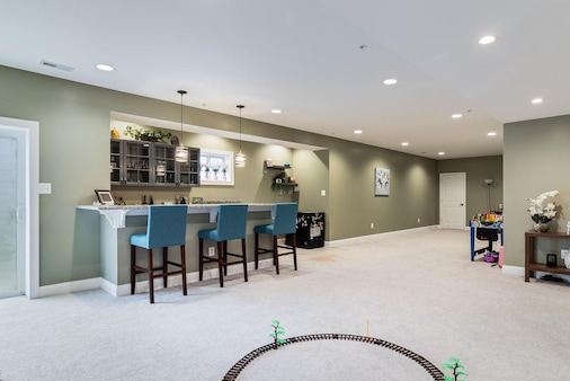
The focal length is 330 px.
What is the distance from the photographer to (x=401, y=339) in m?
2.52

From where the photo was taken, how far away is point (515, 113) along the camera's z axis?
4.32 metres

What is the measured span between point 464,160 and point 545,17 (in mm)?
9741

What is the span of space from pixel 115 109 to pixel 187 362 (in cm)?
347

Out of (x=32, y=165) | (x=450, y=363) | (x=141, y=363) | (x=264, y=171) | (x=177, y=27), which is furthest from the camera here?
(x=264, y=171)

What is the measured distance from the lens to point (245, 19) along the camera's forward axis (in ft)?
8.60

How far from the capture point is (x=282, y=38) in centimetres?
291

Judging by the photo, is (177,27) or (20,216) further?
(20,216)

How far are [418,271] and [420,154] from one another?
6.30 meters

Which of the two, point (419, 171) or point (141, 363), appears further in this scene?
point (419, 171)

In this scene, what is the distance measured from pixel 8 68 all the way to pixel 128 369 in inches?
137

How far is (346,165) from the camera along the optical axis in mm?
7863

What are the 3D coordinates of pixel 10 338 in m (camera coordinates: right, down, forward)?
(-2.18, 1.19, 2.76)

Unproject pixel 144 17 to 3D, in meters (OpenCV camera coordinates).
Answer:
(-1.06, -1.31, 2.67)

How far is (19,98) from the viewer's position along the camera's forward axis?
3.84 m

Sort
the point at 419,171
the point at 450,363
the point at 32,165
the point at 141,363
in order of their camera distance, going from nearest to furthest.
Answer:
1. the point at 450,363
2. the point at 141,363
3. the point at 32,165
4. the point at 419,171

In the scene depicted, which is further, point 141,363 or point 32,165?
point 32,165

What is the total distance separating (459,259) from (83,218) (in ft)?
19.2

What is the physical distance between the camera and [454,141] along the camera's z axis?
7.72 m

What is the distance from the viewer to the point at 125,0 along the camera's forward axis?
245 cm

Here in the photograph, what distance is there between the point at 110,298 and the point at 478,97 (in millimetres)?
4751

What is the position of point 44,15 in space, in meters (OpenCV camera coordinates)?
(-1.81, -1.32, 2.70)

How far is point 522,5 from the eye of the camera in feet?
6.52
